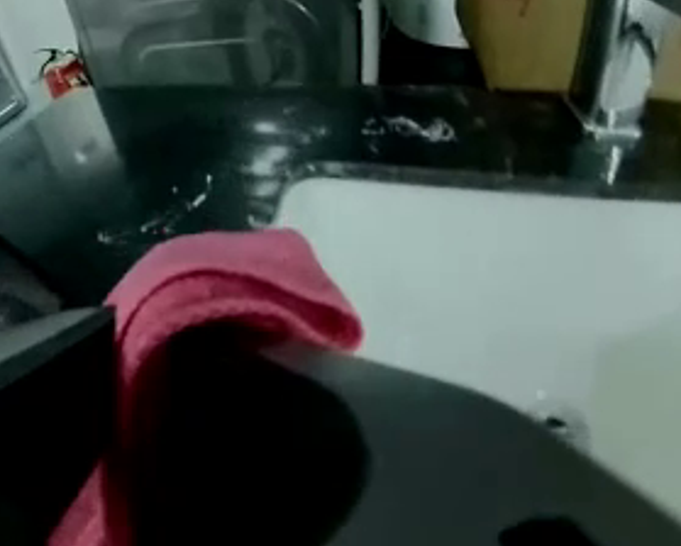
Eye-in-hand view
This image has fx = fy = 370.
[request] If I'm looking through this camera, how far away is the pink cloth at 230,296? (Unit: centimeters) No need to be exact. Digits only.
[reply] 10
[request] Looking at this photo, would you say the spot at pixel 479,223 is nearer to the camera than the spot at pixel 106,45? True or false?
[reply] true
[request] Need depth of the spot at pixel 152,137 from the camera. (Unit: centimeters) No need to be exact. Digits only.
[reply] 24
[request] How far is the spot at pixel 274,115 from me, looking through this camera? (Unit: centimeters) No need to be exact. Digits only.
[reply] 26
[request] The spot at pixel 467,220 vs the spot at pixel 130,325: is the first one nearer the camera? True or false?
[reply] false
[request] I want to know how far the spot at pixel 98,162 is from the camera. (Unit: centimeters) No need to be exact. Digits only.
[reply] 22
